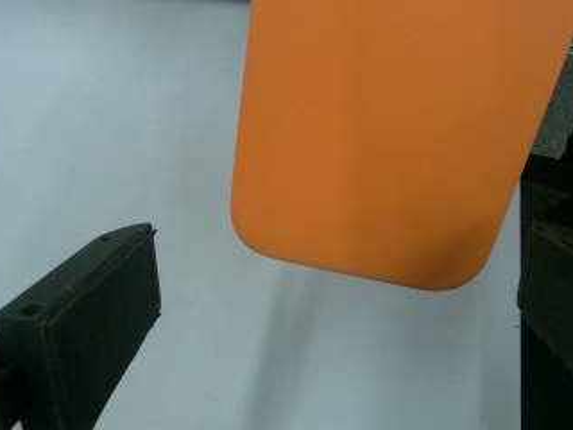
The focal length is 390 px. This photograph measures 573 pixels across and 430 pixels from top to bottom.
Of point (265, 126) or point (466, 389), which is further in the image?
point (466, 389)

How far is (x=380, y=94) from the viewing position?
87mm

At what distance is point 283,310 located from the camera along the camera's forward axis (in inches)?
7.16

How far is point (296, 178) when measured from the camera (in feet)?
0.318

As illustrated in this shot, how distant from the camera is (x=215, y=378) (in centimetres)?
17.1

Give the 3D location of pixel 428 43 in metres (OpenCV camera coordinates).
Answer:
(0.031, -0.037, 0.082)

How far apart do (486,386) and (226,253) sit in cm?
13.2

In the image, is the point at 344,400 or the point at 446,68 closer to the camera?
the point at 446,68

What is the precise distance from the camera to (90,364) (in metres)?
0.069

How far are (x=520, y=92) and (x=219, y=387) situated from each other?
156 millimetres

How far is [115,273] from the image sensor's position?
0.255ft

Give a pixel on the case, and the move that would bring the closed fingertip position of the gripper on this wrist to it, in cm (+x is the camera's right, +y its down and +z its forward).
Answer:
(393,135), offset (1.1, -2.5, -2.3)

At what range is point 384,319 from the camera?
17.8 centimetres

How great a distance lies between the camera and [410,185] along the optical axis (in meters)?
0.093

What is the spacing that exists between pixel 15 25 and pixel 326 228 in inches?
11.77

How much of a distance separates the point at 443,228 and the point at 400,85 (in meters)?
0.036

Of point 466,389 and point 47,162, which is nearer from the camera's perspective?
point 466,389

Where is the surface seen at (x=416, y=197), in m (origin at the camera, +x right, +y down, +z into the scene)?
(0.032, -0.004, 0.094)
